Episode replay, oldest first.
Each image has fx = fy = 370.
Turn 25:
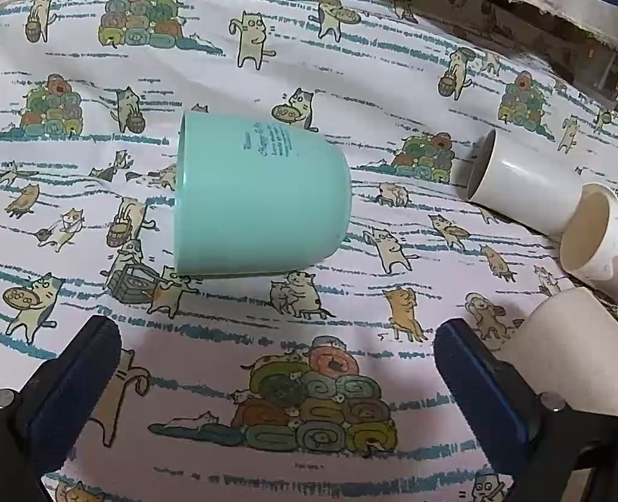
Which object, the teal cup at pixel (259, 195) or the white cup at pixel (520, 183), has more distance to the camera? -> white cup
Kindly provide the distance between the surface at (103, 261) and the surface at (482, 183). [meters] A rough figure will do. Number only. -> 0.32
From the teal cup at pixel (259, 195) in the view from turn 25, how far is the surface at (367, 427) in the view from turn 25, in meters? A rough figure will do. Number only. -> 0.12
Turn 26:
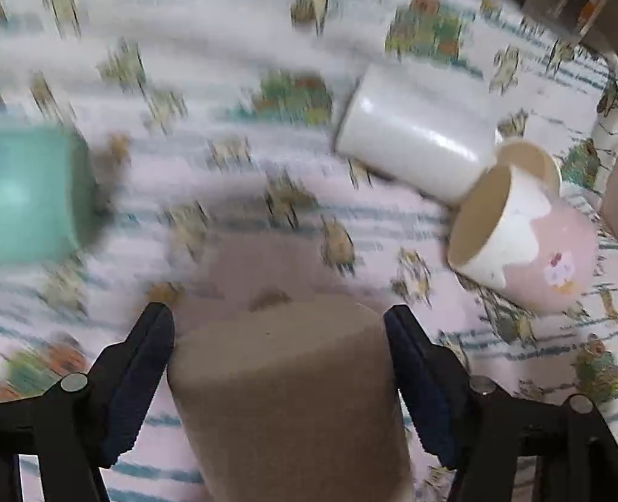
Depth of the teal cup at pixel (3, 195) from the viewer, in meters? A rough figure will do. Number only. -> 0.14
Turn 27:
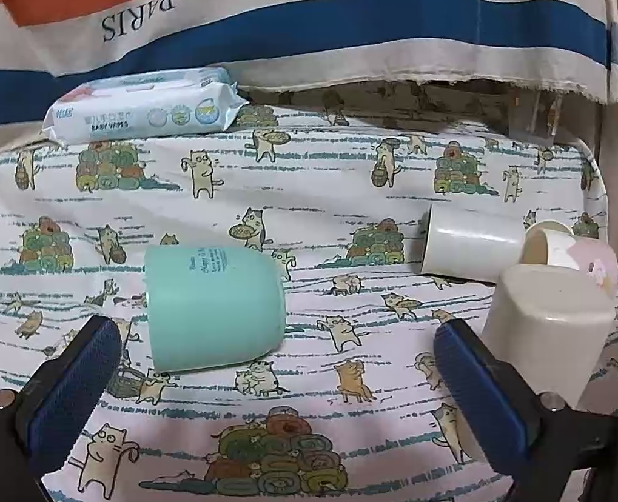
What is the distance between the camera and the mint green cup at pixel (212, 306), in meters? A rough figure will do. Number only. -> 0.22
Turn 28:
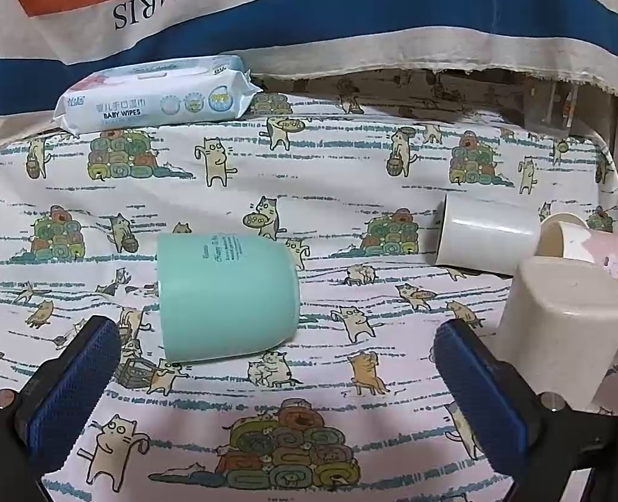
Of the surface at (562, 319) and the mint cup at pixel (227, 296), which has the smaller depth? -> surface at (562, 319)
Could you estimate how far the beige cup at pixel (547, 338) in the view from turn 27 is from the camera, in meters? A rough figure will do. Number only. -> 0.15
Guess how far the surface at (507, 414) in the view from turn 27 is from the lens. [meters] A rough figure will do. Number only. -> 0.07
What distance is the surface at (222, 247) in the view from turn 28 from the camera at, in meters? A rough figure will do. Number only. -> 0.23
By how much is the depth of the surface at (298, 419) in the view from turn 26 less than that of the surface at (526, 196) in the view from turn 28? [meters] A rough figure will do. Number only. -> 0.35
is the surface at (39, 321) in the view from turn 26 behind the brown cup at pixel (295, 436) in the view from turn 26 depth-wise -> yes
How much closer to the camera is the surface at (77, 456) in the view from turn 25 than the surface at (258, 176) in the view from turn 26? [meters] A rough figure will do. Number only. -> 0.16
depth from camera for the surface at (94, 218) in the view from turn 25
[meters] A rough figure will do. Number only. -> 0.23
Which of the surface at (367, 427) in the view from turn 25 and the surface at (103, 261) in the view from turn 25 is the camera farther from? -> surface at (103, 261) in the view from turn 25
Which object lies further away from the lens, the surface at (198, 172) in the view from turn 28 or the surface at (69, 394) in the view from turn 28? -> surface at (198, 172) in the view from turn 28
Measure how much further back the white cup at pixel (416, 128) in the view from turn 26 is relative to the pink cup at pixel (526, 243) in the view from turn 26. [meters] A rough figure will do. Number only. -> 0.05
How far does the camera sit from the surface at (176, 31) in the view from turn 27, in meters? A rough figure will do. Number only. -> 0.37
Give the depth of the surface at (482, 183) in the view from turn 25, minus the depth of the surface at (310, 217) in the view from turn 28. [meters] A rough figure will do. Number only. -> -0.08
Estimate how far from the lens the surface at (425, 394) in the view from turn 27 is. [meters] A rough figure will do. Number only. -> 0.24
